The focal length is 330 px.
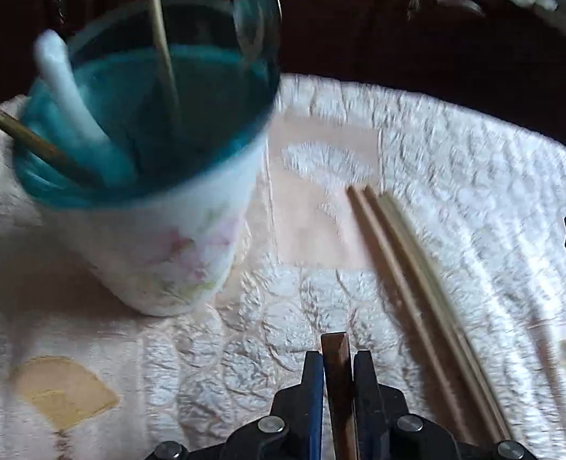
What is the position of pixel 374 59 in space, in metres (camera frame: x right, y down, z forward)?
(0.228, -0.475, 0.798)

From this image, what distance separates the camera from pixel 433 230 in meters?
0.26

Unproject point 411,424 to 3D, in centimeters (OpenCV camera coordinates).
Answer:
(3.1, 4.8, 6.6)

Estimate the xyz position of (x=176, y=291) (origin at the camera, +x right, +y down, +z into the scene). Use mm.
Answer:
(-55, 30, 161)

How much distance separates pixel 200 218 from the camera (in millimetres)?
121

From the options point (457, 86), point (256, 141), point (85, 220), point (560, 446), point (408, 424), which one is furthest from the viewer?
point (457, 86)

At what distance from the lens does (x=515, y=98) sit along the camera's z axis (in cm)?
74.9

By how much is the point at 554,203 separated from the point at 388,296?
0.29 m

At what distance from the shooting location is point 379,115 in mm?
280

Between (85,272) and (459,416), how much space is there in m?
0.26

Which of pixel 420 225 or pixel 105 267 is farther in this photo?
pixel 420 225

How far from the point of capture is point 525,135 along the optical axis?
0.33 m

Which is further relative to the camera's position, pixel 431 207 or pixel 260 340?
pixel 431 207

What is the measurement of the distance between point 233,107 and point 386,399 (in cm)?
13.5

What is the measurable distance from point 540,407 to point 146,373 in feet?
0.91

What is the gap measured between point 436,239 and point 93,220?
0.809 ft

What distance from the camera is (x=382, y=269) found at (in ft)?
0.74

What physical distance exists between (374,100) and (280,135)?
0.10 m

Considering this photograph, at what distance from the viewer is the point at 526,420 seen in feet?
0.52

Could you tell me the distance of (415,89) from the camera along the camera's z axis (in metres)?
0.88

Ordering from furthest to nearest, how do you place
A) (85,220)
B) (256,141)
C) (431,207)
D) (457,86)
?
(457,86)
(431,207)
(256,141)
(85,220)

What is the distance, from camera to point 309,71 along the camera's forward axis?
31.98 inches

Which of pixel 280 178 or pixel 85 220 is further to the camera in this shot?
pixel 280 178
